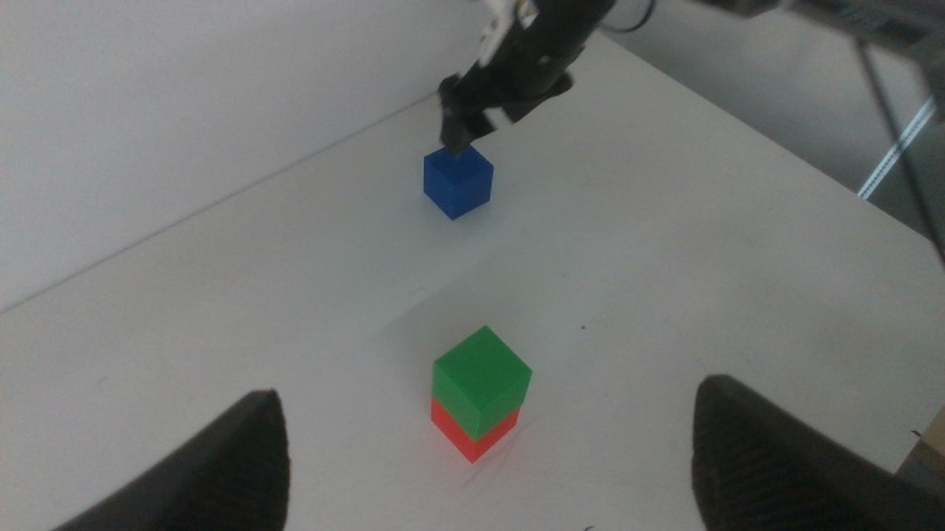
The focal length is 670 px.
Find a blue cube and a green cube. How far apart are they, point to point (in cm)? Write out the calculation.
Blue cube: pixel (458, 176), depth ≈ 68.2 cm
Green cube: pixel (480, 373), depth ≈ 48.0 cm
Offset in the image plane ≈ 17.2 cm
Depth offset = 68.2 - 48.0 = 20.2 cm
Distance = √(offset in the image plane² + depth offset²) = √(17.2² + 20.2²) = 26.5 cm
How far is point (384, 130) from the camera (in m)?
0.789
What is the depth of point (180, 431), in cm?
55.4
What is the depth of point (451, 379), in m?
0.477
